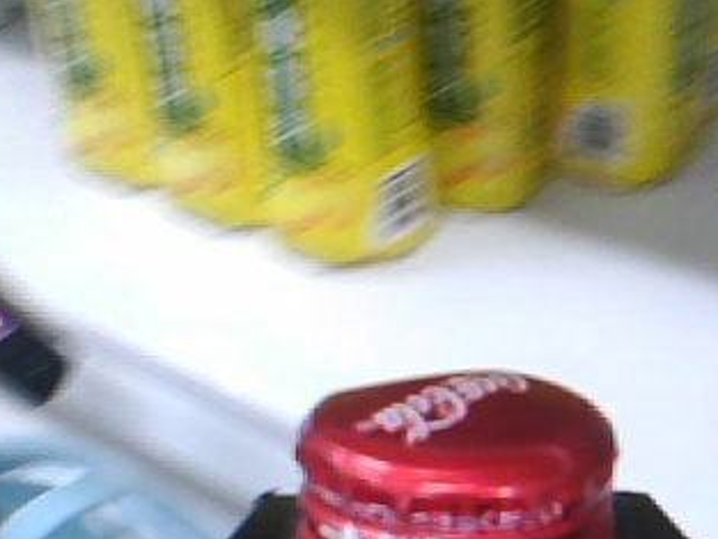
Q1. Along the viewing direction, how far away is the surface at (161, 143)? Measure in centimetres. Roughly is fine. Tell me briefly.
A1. It's about 50 cm away.

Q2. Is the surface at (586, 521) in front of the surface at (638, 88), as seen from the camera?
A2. Yes.

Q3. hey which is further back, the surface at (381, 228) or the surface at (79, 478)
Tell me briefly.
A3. The surface at (381, 228).

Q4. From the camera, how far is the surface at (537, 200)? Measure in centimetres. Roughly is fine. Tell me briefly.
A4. Around 51 cm.

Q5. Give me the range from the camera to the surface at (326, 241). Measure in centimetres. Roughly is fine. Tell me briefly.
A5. I'd estimate 46 cm.

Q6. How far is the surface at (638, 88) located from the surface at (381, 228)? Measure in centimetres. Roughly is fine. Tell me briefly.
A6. About 13 cm apart.

